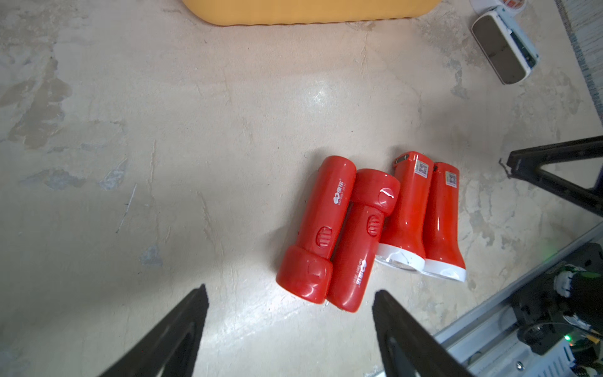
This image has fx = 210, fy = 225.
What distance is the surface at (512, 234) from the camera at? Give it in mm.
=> 283mm
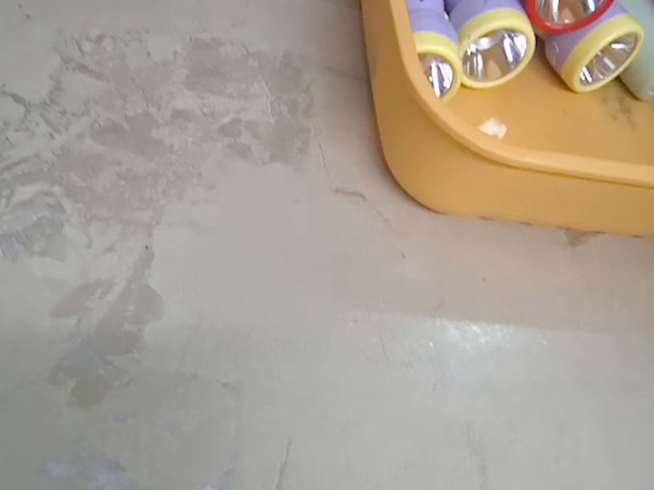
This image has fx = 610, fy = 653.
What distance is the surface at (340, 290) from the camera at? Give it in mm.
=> 292mm
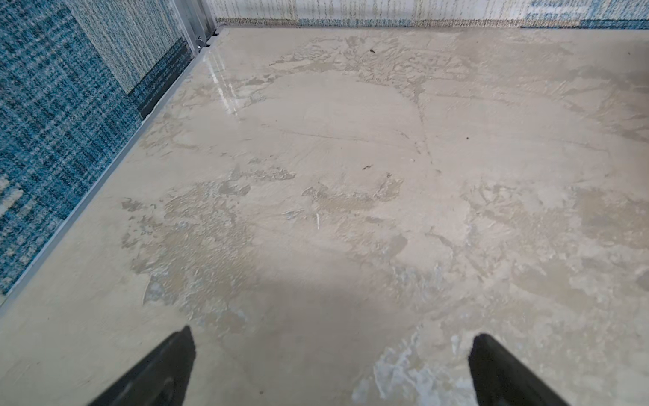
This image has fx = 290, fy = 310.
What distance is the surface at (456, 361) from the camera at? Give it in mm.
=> 147mm
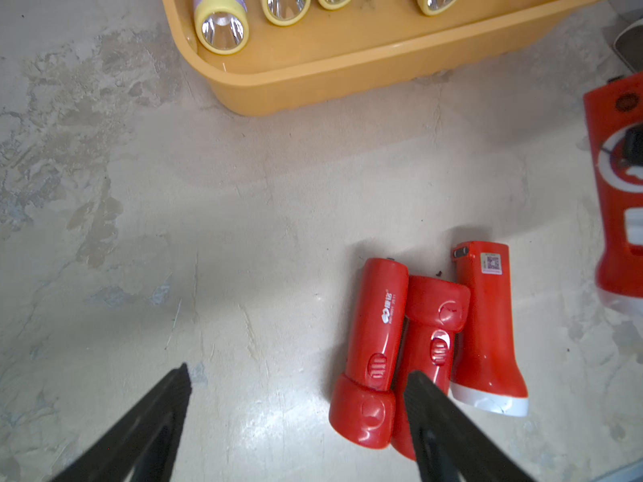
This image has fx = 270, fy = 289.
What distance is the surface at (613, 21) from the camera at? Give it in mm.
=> 298mm
